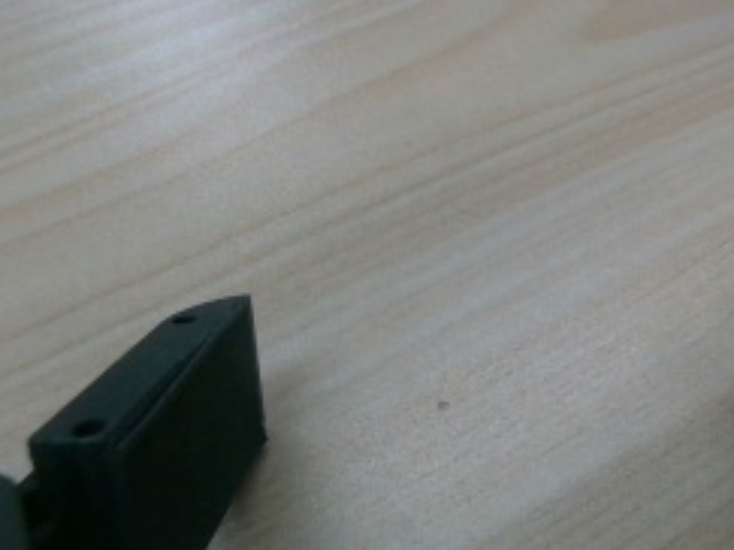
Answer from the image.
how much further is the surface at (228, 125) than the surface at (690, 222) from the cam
Looks like 1 inch.
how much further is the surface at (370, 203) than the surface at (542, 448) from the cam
Looks like 1 inch.
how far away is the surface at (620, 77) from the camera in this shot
It's roughly 5 inches from the lens.
